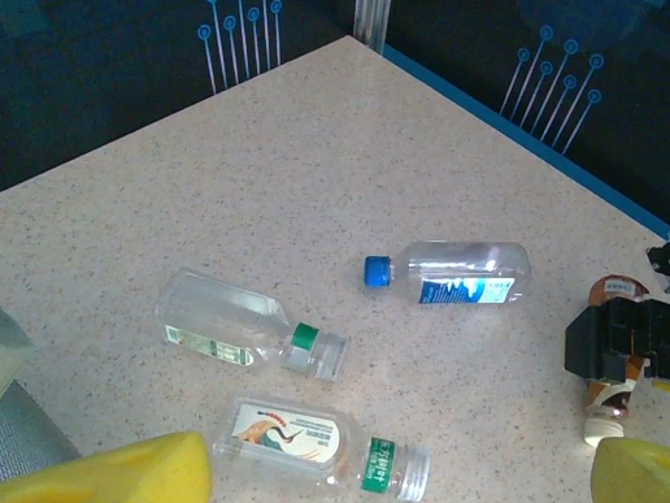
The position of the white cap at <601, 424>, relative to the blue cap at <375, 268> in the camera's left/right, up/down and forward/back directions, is 202 millimeters to the right, 139 millimeters down and 47 millimeters back.
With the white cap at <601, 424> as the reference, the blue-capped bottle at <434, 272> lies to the left in the picture.
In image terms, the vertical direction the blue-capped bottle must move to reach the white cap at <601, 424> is down.
